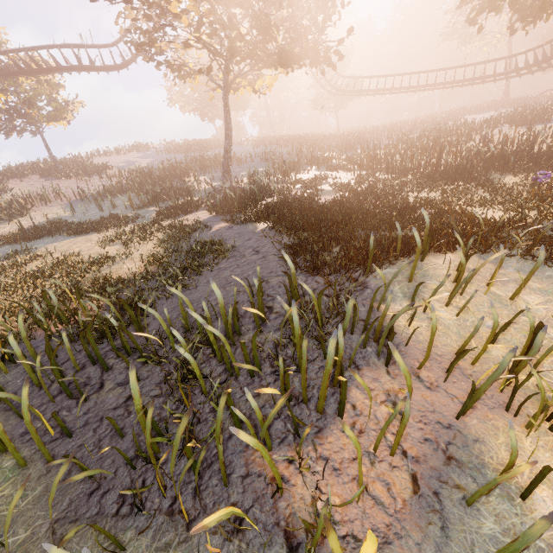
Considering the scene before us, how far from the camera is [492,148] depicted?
45.7ft

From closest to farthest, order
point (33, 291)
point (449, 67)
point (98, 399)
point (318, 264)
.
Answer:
point (98, 399) < point (318, 264) < point (33, 291) < point (449, 67)

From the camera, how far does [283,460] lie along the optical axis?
109 inches

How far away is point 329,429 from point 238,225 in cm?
947

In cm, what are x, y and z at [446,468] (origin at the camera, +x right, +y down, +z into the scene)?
(169, 192, 276)

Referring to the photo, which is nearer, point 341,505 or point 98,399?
point 341,505

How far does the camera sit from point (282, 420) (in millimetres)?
3162

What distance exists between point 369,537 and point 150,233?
12110 mm

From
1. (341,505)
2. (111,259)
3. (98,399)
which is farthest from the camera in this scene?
(111,259)

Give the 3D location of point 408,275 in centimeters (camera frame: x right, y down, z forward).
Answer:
(285, -3, 597)

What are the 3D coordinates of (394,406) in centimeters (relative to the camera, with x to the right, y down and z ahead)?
(143, 157, 335)

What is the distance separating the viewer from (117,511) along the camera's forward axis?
258cm

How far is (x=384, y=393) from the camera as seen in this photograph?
350 centimetres

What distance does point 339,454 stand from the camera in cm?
279

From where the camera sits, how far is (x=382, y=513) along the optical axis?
2.37 m

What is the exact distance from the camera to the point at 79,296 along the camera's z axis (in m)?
6.27

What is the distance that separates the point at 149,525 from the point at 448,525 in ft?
8.44

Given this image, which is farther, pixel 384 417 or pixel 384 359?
pixel 384 359

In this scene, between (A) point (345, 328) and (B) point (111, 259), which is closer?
(A) point (345, 328)

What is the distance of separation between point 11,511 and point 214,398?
72.1 inches

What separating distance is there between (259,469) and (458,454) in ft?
6.85

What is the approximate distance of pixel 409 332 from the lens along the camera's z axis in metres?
4.56

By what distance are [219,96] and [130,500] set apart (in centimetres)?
4765
